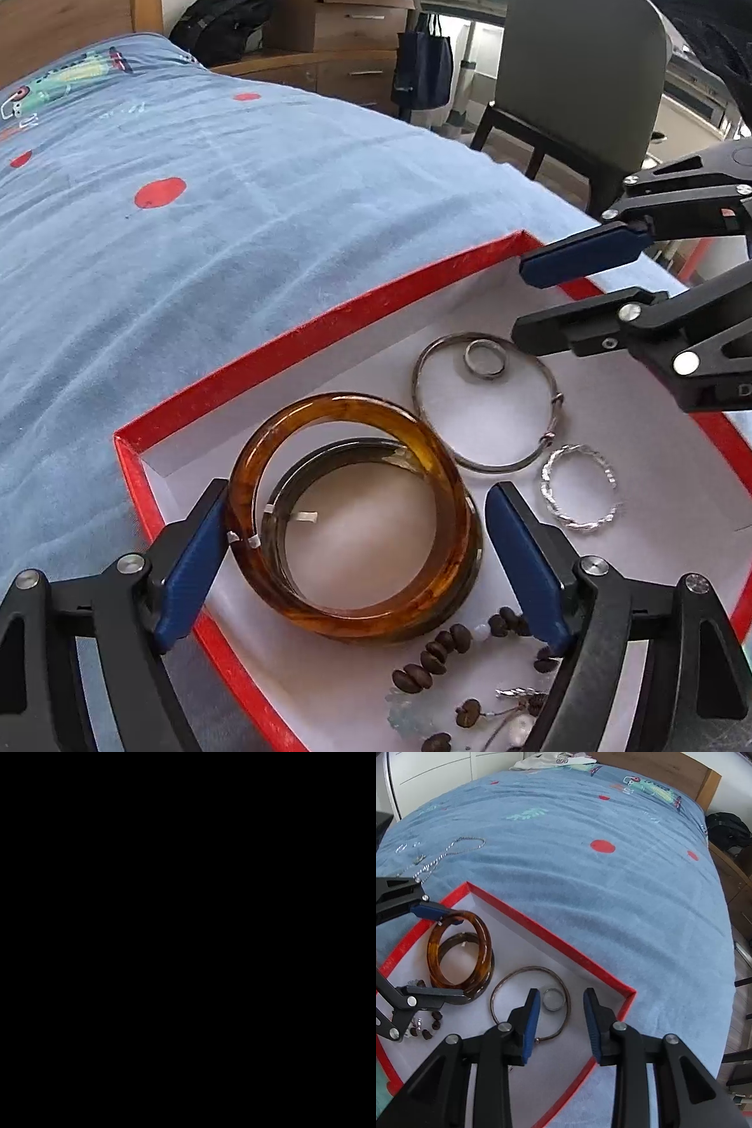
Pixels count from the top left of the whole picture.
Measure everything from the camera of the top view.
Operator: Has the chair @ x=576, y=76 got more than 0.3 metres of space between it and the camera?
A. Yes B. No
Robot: A.
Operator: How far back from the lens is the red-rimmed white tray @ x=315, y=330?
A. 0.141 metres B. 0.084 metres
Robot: A.
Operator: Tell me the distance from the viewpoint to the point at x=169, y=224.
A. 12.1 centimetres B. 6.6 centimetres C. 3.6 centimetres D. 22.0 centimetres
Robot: D.
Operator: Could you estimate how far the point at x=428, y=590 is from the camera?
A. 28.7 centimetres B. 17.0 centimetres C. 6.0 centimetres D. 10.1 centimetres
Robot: D.
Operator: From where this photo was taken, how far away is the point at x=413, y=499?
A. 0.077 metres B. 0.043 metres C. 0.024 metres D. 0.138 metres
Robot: D.
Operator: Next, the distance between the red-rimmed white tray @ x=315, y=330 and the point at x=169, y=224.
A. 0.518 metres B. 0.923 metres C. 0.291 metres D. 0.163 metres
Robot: D.
